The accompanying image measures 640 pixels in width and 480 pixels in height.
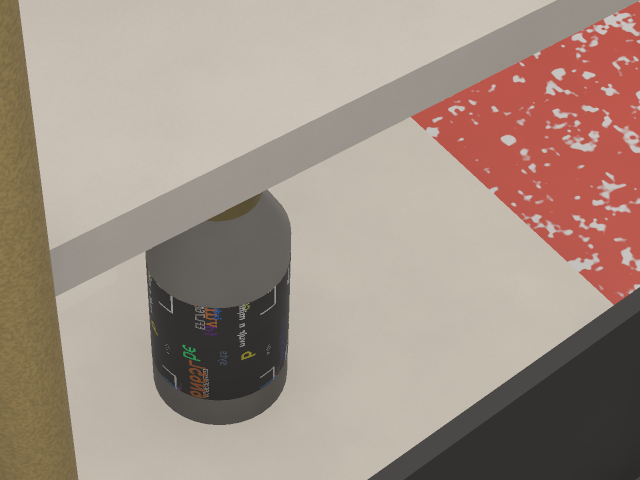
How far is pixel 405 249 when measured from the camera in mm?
693

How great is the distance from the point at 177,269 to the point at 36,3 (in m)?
0.157

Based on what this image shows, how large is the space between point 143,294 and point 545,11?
271 millimetres

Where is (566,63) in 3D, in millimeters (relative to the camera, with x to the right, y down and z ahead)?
(111, -80, 792)

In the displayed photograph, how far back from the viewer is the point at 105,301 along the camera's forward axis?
2.199ft

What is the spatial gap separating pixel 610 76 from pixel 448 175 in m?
0.113

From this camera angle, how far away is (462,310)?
2.208 ft

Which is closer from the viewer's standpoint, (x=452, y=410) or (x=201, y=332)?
(x=201, y=332)

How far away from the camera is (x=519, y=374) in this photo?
1.711 ft

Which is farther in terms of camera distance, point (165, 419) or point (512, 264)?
point (512, 264)

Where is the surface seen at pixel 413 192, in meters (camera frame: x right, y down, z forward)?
(0.038, -0.019, 0.714)

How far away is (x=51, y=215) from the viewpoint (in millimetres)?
391

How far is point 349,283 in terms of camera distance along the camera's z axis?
680 mm

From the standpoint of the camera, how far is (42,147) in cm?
40.5

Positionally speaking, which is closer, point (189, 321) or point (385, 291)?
point (189, 321)

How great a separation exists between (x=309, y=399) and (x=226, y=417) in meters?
0.033

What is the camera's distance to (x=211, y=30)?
0.434 m
